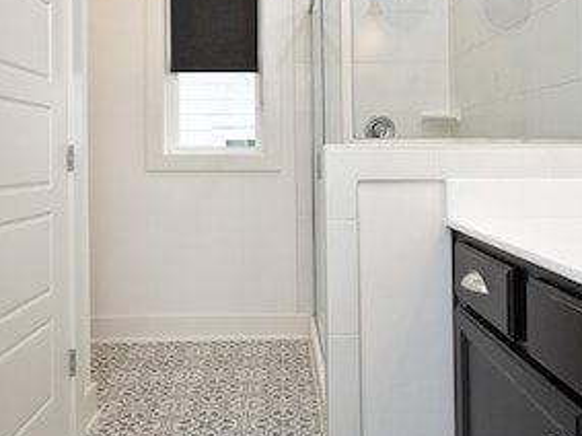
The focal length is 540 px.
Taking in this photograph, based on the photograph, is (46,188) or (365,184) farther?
(46,188)

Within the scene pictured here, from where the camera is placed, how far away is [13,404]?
66.2 inches

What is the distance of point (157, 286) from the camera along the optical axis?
3138 millimetres

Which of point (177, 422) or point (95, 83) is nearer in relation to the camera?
point (177, 422)

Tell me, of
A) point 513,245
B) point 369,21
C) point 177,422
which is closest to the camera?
point 513,245

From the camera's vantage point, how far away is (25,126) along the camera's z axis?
1.67 metres

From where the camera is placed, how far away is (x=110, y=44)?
9.74 feet

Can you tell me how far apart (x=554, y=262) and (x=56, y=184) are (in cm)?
161

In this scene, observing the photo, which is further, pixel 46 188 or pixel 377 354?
pixel 46 188

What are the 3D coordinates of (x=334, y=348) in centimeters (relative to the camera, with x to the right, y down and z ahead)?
(12, 33, 147)

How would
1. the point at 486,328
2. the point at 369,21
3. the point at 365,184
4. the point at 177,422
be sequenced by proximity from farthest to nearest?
the point at 177,422 > the point at 369,21 > the point at 365,184 > the point at 486,328

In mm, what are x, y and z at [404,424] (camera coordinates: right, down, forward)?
(302, 526, 1485)

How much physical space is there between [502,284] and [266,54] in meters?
2.29

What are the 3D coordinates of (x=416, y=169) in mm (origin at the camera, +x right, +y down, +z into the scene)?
(329, -132, 1382)

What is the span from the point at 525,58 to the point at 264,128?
1.63m

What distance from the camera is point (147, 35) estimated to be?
2.96 meters

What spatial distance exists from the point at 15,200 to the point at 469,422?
136 centimetres

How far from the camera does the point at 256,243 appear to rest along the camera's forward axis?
10.2ft

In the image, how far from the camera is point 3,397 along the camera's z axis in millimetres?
1617

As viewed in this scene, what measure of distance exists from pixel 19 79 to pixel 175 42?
5.15 ft

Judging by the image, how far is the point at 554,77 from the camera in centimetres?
161

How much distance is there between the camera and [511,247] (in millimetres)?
988

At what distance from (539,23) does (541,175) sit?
2.06 ft
